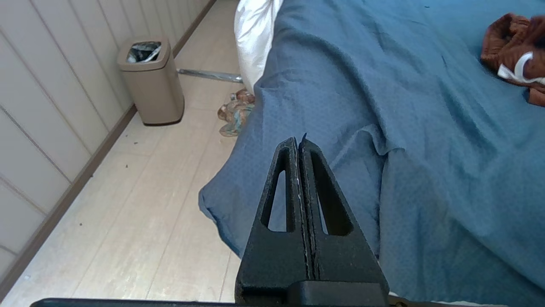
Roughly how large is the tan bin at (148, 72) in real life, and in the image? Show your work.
Actual span ≈ 33.8 cm
Edges: (138, 37), (163, 124)
Span in the image = sqrt((163 - 138)^2 + (124 - 37)^2) = 91 px
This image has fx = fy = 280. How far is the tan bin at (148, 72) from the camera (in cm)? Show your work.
Depth = focal length * actual span / span in the image = 280 * 33.8 / 91 = 104.0 cm
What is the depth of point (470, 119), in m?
0.349
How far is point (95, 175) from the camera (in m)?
0.987
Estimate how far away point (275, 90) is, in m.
0.419
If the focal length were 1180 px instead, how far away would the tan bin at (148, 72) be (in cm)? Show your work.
Depth = focal length * actual span / span in the image = 1180 * 33.8 / 91 = 438.3 cm
